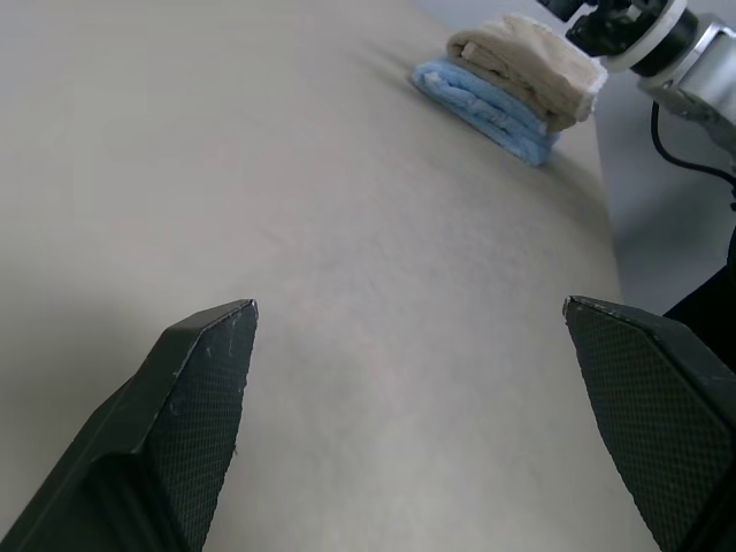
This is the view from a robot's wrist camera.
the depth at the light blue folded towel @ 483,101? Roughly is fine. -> The camera is 42 centimeters from the light blue folded towel @ 483,101.
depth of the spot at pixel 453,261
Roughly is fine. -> The depth is 27 centimeters.
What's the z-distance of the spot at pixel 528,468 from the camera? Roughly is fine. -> Estimated at 19 centimeters.
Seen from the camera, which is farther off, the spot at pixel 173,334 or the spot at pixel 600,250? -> The spot at pixel 600,250 is further.
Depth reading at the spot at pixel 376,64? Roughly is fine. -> About 44 centimeters from the camera.
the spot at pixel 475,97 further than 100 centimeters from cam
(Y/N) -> N
